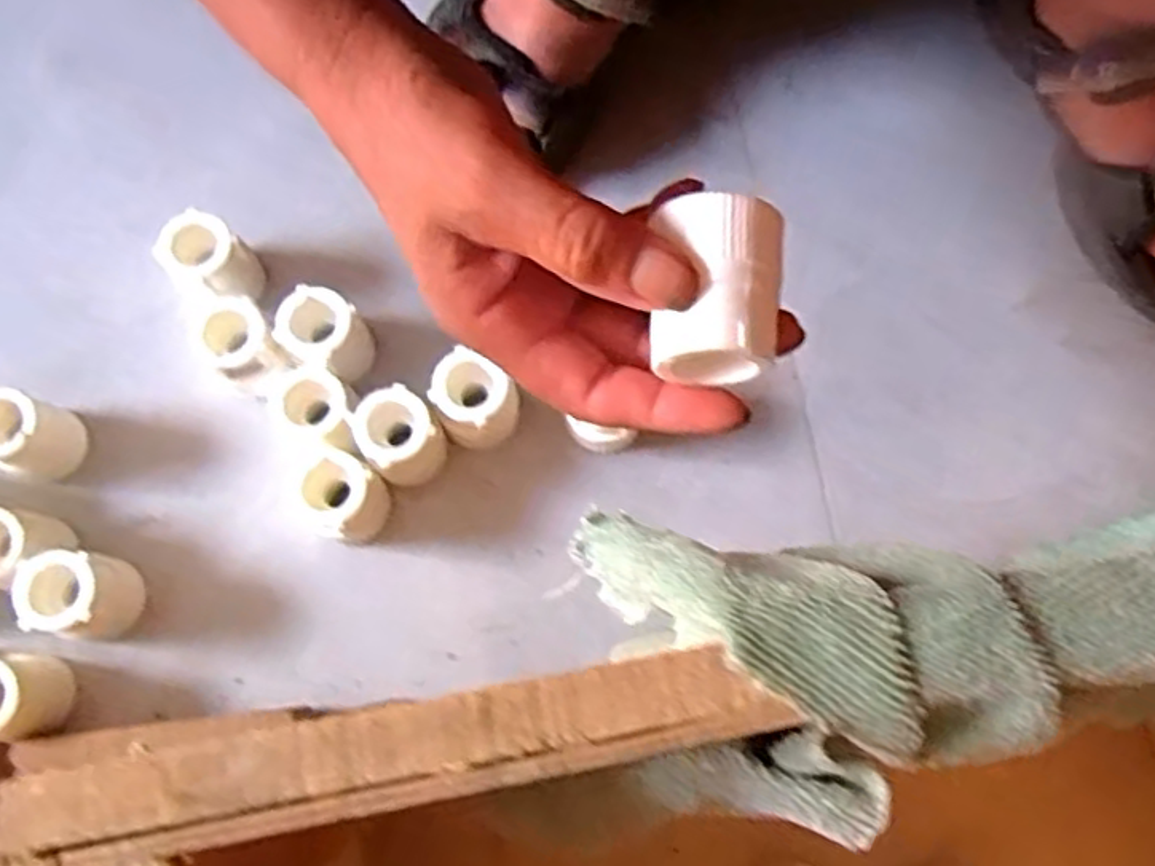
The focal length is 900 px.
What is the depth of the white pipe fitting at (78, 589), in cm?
42.4
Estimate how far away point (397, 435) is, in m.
0.43
